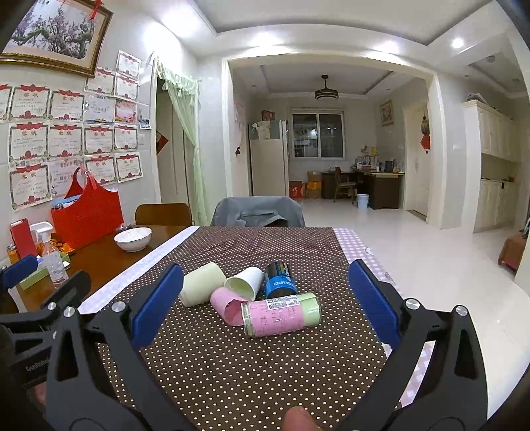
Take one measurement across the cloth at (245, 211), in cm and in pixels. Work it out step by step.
Actual size ≈ 49.8 cm
Edges: (214, 211), (302, 212)
Apparent size = sqrt((302 - 214)^2 + (212 - 211)^2) = 88 px
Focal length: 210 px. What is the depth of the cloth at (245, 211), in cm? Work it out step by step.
Depth = focal length * actual size / apparent size = 210 * 49.8 / 88 = 118.8 cm
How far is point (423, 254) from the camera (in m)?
1.760
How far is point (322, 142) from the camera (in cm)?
488.9
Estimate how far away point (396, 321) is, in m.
0.058
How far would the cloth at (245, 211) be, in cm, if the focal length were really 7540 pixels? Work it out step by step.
Depth = focal length * actual size / apparent size = 7540 * 49.8 / 88 = 4267.0 cm
